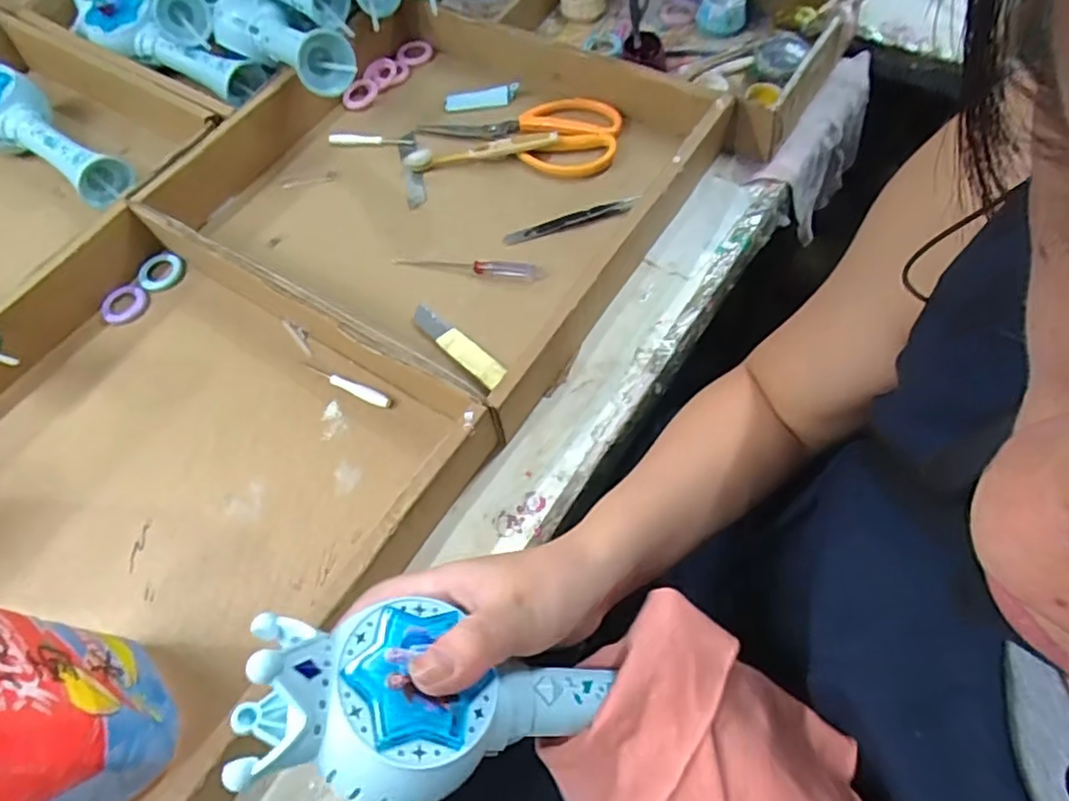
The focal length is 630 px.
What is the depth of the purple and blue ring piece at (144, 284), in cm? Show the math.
Opposite edges: (104, 322), (181, 256)
True size across the line of sight ≈ 8.6 cm
Apparent size = √((181 - 104)² + (322 - 256)²) = 101 px
Depth = focal length · true size / apparent size = 630 · 8.6 / 101 = 53.6 cm
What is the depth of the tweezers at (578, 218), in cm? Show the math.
Opposite edges: (502, 241), (634, 202)
True size across the line of sight ≈ 11.5 cm
Apparent size = √((634 - 502)² + (241 - 202)²) = 138 px
Depth = focal length · true size / apparent size = 630 · 11.5 / 138 = 52.5 cm
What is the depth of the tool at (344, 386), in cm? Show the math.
Opposite edges: (305, 364), (393, 403)
True size across the line of sight ≈ 7.2 cm
Apparent size = √((393 - 305)² + (403 - 364)²) = 96 px
Depth = focal length · true size / apparent size = 630 · 7.2 / 96 = 47.2 cm
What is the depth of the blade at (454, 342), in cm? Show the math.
Opposite edges: (416, 309), (499, 382)
True size across the line of sight ≈ 8.5 cm
Apparent size = √((499 - 416)² + (382 - 309)²) = 111 px
Depth = focal length · true size / apparent size = 630 · 8.5 / 111 = 48.2 cm
